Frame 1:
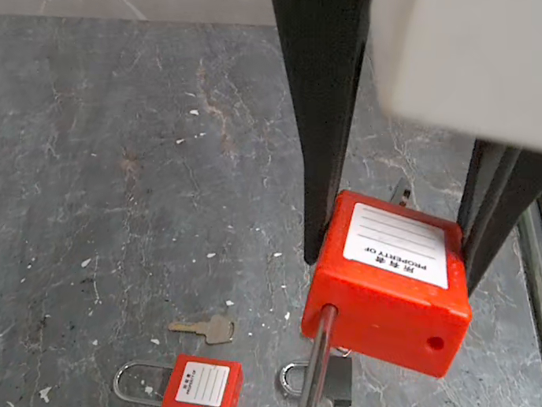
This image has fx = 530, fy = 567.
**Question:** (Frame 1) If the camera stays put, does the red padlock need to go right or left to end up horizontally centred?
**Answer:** Left.

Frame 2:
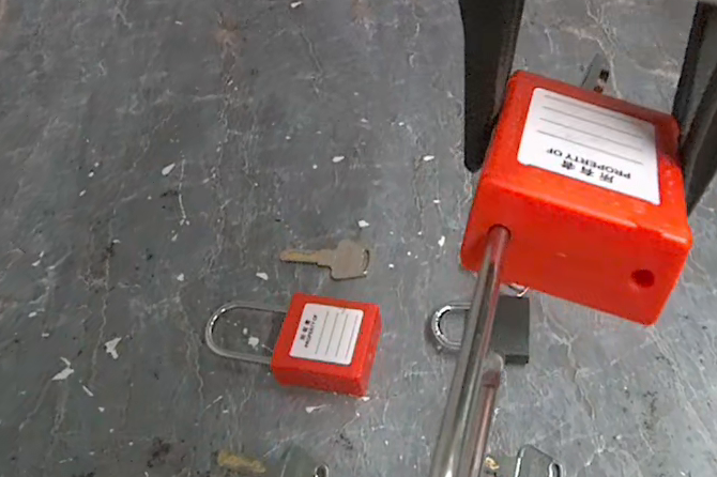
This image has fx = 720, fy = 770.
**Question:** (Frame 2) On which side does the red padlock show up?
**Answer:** Right.

